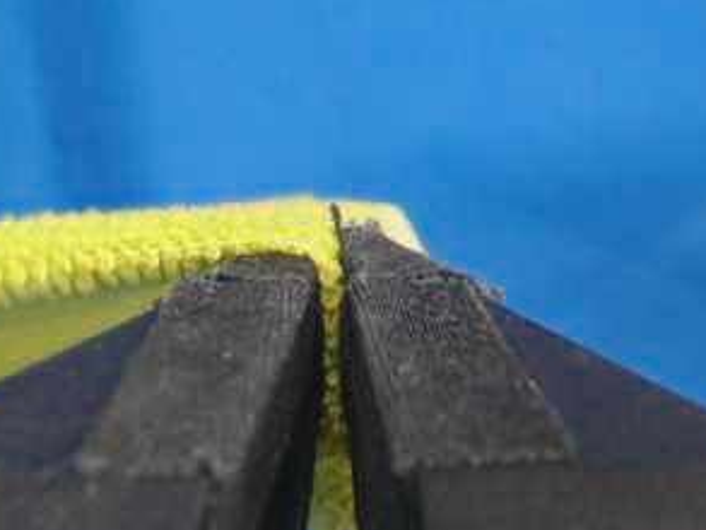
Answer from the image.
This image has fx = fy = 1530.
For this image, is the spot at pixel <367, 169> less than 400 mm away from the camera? Yes
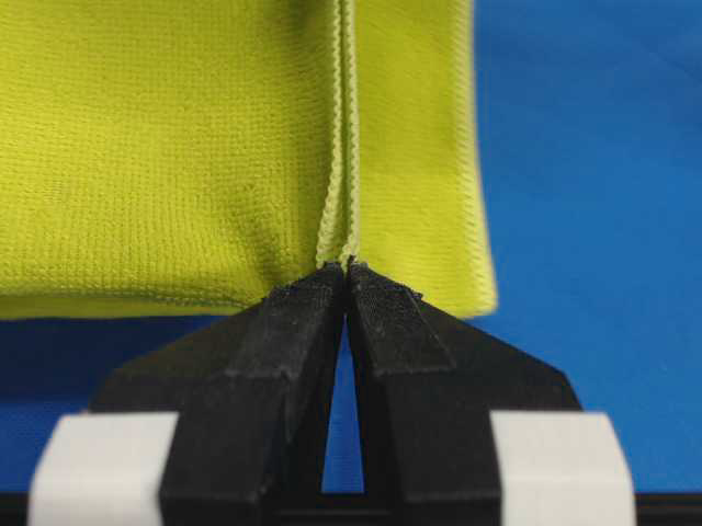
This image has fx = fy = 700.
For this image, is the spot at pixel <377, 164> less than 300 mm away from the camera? Yes
